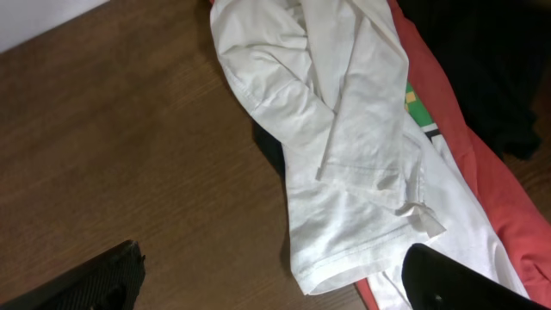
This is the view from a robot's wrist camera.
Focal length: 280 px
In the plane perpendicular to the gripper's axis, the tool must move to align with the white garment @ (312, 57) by 0.037 meters right and 0.044 meters up.
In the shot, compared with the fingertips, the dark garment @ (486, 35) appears higher.
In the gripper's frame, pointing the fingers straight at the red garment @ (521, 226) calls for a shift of 0.236 meters right and 0.102 meters down.
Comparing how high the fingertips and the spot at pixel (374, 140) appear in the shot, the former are lower.
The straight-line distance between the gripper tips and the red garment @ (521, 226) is 0.293 meters.
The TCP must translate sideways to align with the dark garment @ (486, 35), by 0.233 meters right.
